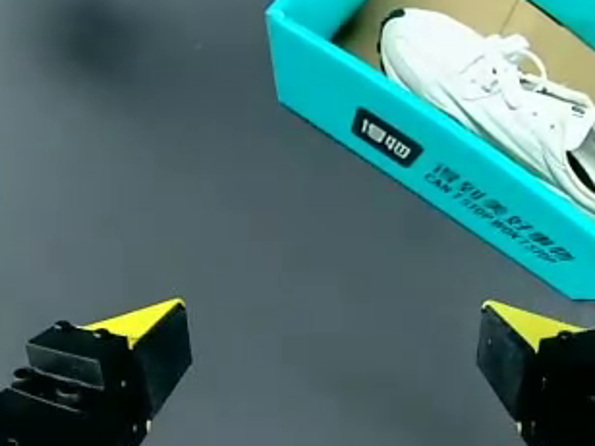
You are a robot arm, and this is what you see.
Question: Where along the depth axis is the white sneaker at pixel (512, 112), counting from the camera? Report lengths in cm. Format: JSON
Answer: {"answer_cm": 27}

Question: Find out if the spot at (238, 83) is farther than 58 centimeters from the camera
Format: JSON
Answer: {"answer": false}

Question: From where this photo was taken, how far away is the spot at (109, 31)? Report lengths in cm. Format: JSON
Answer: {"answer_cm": 39}

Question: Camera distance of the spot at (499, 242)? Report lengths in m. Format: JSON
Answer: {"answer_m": 0.33}

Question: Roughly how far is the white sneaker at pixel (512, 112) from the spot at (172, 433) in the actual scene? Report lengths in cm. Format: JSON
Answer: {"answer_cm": 41}

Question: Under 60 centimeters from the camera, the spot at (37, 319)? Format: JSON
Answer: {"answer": true}

